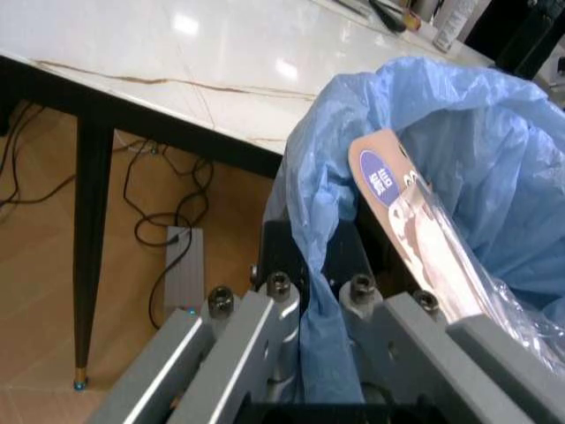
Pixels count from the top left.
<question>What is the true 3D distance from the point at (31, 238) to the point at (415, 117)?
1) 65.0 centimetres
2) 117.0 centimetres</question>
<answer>2</answer>
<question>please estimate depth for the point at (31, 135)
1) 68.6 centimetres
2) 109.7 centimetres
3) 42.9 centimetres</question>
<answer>2</answer>
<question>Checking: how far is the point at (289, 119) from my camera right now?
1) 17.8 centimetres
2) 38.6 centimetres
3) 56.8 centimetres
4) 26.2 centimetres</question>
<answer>2</answer>
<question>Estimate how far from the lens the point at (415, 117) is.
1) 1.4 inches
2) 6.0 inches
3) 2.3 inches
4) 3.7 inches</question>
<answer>2</answer>
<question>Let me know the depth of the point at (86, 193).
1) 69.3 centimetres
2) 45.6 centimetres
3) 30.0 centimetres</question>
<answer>2</answer>
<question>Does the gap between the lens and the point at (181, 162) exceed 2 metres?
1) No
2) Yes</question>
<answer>1</answer>
